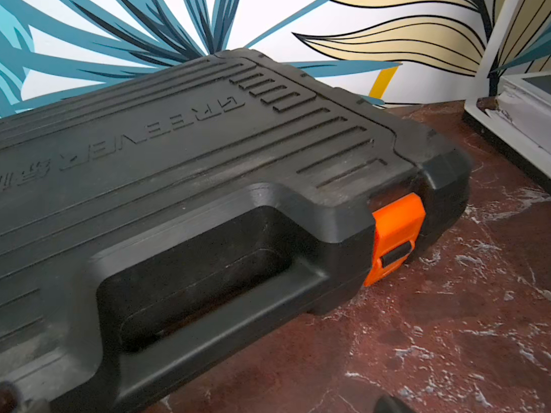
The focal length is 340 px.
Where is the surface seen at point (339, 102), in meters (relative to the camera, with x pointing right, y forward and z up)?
(0.045, 0.277, 0.074)

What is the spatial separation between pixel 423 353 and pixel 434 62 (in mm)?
361

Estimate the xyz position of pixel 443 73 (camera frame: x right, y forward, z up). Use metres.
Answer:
(0.199, 0.475, 0.153)

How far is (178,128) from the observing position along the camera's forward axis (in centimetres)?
24.8

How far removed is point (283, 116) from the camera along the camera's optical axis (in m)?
0.261

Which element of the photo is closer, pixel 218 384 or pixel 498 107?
pixel 218 384

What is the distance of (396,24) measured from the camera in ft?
1.401

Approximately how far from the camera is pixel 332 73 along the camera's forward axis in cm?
44.2

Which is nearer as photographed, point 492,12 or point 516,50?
point 492,12

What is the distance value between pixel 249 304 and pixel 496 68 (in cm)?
47.2

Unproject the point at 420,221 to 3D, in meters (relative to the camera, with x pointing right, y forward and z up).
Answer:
(0.081, 0.218, -0.009)

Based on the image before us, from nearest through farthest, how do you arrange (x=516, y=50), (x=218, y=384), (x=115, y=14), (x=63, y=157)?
1. (x=218, y=384)
2. (x=63, y=157)
3. (x=115, y=14)
4. (x=516, y=50)

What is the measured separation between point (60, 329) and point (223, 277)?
9.3cm

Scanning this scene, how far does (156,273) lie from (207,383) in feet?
0.234

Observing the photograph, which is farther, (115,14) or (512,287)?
(115,14)

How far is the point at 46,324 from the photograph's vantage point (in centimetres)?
12.5

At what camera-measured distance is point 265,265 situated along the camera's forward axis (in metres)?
0.212

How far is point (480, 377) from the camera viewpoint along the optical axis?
0.683 ft

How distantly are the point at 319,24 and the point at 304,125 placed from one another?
0.210 meters

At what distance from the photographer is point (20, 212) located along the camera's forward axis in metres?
0.176

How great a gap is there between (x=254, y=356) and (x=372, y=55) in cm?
36.8

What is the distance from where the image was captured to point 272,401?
0.187 m

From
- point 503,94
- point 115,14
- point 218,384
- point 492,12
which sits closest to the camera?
point 218,384
